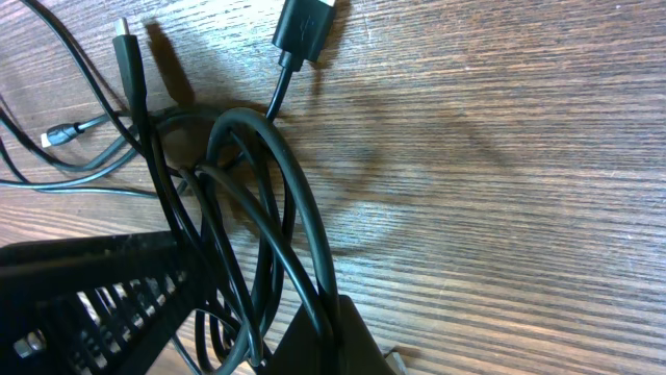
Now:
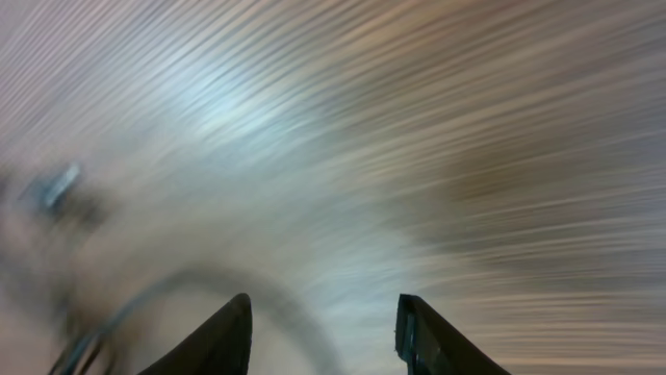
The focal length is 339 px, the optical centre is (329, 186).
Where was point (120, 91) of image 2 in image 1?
out of view
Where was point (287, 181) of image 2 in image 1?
out of view
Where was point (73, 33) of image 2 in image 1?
out of view
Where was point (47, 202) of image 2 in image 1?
out of view
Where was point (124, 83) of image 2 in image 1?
out of view
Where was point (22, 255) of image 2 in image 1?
out of view
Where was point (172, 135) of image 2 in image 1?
out of view
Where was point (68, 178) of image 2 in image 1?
out of view
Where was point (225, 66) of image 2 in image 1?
out of view
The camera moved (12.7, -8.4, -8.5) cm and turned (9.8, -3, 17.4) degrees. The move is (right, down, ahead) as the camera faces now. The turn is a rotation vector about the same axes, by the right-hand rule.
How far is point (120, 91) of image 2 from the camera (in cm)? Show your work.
Match in image 1: out of view, so can't triangulate
Depth ≈ 14.2 cm
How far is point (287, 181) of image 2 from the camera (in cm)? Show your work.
Match in image 1: out of view, so can't triangulate
Depth ≈ 13.1 cm
